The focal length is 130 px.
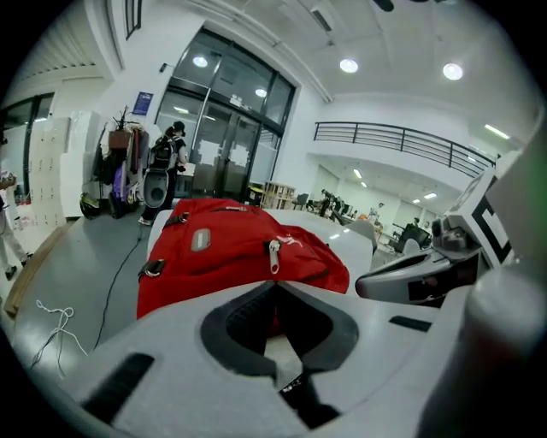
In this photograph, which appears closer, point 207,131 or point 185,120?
point 185,120

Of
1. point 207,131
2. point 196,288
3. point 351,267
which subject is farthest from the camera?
point 207,131

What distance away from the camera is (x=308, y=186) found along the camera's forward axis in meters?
5.352

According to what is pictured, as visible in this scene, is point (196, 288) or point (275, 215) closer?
point (196, 288)

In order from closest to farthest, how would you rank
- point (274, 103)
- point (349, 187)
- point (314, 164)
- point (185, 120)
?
1. point (185, 120)
2. point (274, 103)
3. point (314, 164)
4. point (349, 187)

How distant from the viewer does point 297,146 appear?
4.067 metres

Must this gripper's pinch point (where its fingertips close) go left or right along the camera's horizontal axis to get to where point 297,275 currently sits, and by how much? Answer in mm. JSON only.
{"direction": "right", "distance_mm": 34}

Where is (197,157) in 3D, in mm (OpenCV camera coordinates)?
(-1747, -1414, 2582)

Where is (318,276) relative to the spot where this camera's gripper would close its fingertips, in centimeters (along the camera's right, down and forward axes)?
(9.3, 7.7, 15.8)

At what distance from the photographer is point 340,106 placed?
3.514 m

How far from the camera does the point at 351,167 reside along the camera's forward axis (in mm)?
4360

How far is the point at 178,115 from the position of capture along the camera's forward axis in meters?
1.905

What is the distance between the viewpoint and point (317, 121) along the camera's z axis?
163.85 inches

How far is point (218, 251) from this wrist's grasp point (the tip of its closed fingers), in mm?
76

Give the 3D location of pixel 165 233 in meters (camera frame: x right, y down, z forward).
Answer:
(-0.233, 0.031, 0.230)

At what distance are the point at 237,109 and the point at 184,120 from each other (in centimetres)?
132.2

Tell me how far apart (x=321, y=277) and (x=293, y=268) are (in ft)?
0.388

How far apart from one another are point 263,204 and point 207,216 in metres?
2.973

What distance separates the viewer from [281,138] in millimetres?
3885

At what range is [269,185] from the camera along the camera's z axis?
2.984 metres

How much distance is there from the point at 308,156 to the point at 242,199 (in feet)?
10.029

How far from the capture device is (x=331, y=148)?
3877 mm

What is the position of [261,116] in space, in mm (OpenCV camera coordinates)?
(-350, -2907, 3109)

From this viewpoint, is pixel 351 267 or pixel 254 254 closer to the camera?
pixel 254 254

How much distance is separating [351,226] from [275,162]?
342.4 centimetres

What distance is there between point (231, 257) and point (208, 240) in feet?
0.140

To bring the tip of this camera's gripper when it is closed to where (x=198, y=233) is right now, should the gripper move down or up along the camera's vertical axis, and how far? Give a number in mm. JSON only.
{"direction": "up", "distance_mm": 32}
